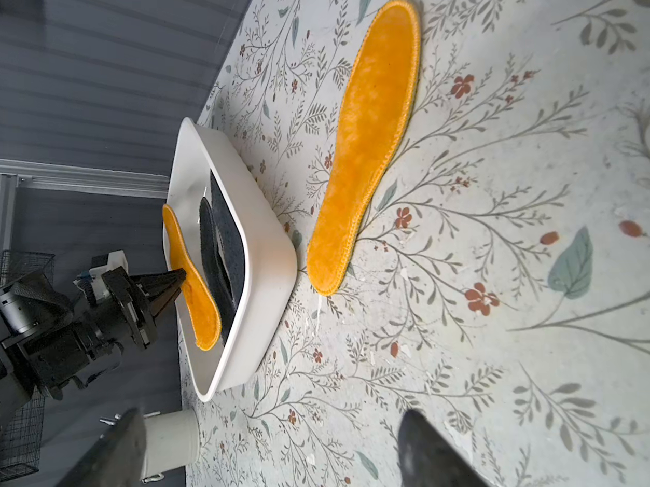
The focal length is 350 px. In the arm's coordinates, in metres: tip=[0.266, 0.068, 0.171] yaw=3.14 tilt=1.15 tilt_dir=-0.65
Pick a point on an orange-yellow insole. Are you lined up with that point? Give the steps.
Orange-yellow insole: pixel (378, 99)
Spot straight below the gripper: (562, 361)
Gap right in the picture ≈ -0.105 m
Gap up in the picture ≈ 0.170 m
Picture right, in the arm's axes = (cos(yaw), sin(yaw)) = (cos(3.14), sin(3.14)) = (-1.000, 0.002)
Picture up, in the arm's axes = (-sin(yaw), cos(yaw)) = (-0.002, -1.000)
Move = gap right × picture right + gap up × picture up = -0.105 × (-1.000, 0.002) + 0.170 × (-0.002, -1.000) = (0.105, -0.170) m
Target = tip + move = (0.266, 0.068) + (0.105, -0.170) = (0.371, -0.102) m
Length of the move = √(0.105² + (-0.170)²) = 0.200 m
Lined up (within 0.02 m)? 0.200 ≥ 0.02, so no
